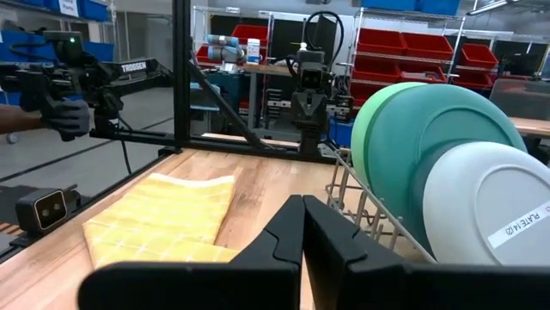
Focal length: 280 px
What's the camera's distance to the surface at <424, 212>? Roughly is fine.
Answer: 32 cm
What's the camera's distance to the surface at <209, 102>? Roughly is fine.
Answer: 262 cm
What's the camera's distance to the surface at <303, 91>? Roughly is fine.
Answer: 59 cm
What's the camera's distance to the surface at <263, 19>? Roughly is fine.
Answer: 455 cm
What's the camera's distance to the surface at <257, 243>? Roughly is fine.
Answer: 7 cm
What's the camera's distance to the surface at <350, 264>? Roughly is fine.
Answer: 6 cm
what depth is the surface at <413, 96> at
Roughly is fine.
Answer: 39 cm
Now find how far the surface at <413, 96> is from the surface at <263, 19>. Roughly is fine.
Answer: 471 cm
